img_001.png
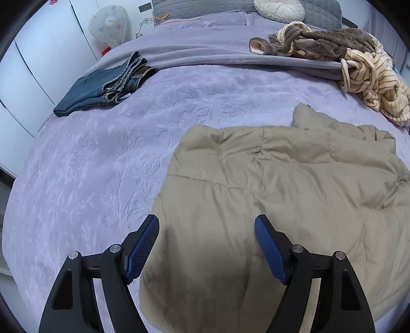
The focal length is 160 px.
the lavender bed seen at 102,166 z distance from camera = 9.0 inches
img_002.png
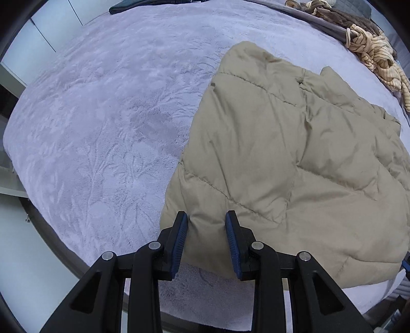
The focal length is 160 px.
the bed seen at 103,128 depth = 7.3 inches
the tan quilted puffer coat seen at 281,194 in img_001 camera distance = 5.2 inches
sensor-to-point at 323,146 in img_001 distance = 5.7 inches
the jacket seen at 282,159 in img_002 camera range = 5.0 inches
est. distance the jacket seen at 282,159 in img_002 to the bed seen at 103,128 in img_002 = 9.1 inches
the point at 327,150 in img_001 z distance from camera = 5.6 inches
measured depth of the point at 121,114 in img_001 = 11.4 inches
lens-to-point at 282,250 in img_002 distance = 4.5 inches
